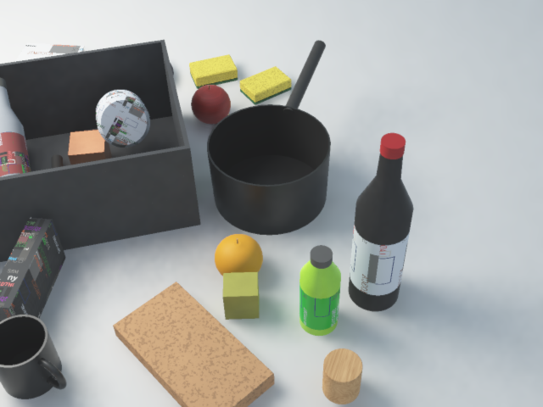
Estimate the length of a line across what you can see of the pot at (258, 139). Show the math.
True size ≈ 19.9 cm
Edge pixels: (207, 142), (328, 135)
Apparent size = sqrt((328 - 207)^2 + (142 - 135)^2) = 121 px
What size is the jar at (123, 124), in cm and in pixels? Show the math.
True size ≈ 9.7 cm
Edge pixels: (123, 90), (123, 147)
Apparent size = 147 - 90 = 57 px
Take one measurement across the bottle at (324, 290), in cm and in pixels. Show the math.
True size ≈ 5.4 cm
Edge pixels: (299, 290), (339, 290)
Apparent size = 339 - 299 = 40 px
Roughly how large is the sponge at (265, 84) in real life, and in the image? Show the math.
True size ≈ 9.5 cm
Edge pixels: (243, 94), (287, 76)
Apparent size = sqrt((287 - 243)^2 + (94 - 76)^2) = 48 px
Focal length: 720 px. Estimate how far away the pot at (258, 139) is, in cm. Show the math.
Depth = focal length * true size / apparent size = 720 * 19.9 / 121 = 118.4 cm
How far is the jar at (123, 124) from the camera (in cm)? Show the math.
Depth = focal length * true size / apparent size = 720 * 9.7 / 57 = 122.5 cm
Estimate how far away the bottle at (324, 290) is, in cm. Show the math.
Depth = focal length * true size / apparent size = 720 * 5.4 / 40 = 97.2 cm
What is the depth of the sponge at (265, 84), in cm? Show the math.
Depth = focal length * true size / apparent size = 720 * 9.5 / 48 = 142.5 cm
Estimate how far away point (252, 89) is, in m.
1.399
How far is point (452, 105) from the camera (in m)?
1.393
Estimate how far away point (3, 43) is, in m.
1.578
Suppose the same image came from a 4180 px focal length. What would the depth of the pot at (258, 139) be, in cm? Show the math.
Depth = focal length * true size / apparent size = 4180 * 19.9 / 121 = 687.5 cm
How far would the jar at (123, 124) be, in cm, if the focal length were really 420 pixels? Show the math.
Depth = focal length * true size / apparent size = 420 * 9.7 / 57 = 71.5 cm
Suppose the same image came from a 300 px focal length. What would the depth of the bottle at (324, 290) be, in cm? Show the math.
Depth = focal length * true size / apparent size = 300 * 5.4 / 40 = 40.5 cm
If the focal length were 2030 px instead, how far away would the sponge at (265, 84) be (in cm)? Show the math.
Depth = focal length * true size / apparent size = 2030 * 9.5 / 48 = 401.8 cm
